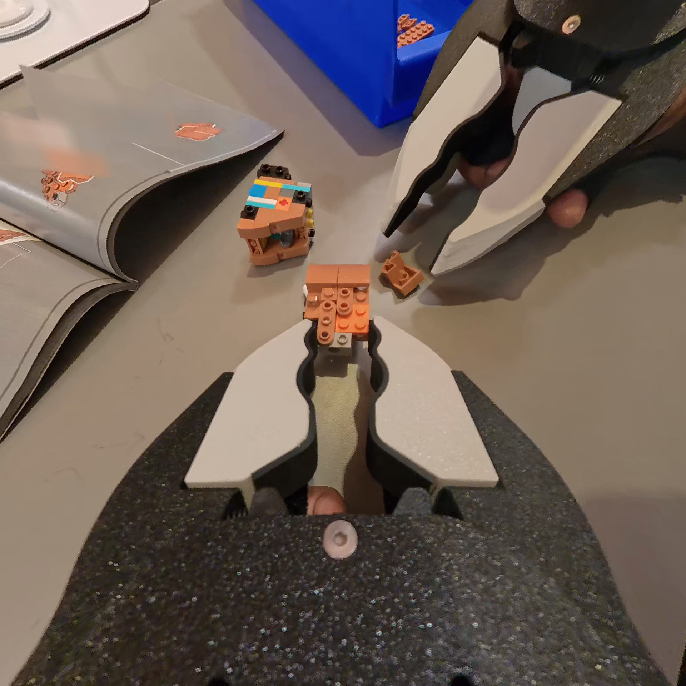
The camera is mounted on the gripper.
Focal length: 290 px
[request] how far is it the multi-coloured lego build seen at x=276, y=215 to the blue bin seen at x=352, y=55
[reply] 6.1 in
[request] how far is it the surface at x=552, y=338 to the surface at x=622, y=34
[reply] 5.1 in
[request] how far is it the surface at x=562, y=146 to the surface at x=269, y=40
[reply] 11.9 in
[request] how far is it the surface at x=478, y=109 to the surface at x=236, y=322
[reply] 6.4 in
